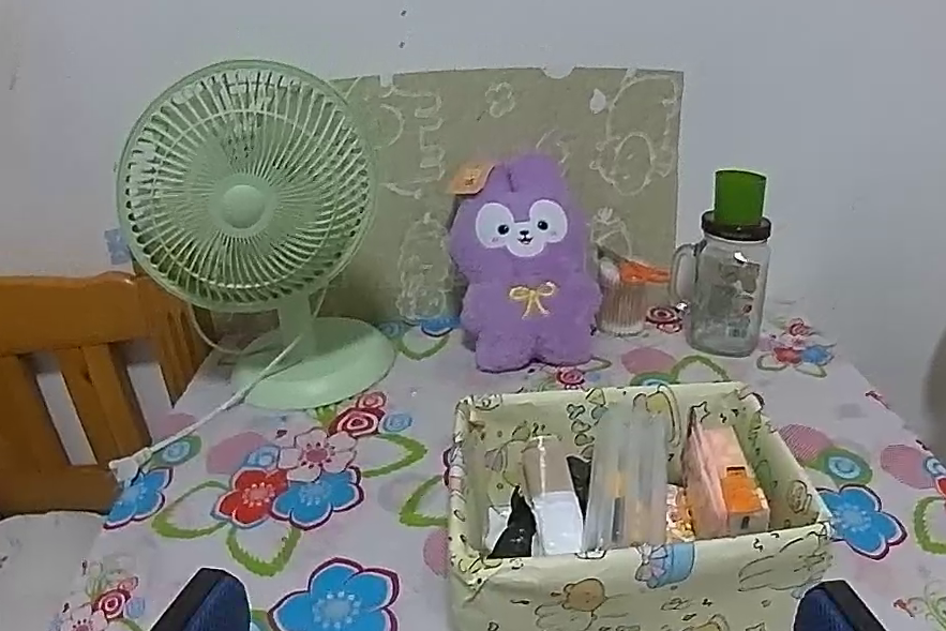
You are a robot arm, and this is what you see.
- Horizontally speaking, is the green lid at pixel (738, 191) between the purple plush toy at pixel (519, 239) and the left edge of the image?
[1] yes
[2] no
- 2
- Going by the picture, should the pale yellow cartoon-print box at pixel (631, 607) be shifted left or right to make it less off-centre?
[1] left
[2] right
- 1
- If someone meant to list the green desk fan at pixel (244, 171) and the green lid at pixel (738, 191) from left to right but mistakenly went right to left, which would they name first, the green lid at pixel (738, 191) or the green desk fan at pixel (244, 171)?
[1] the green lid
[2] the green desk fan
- 1
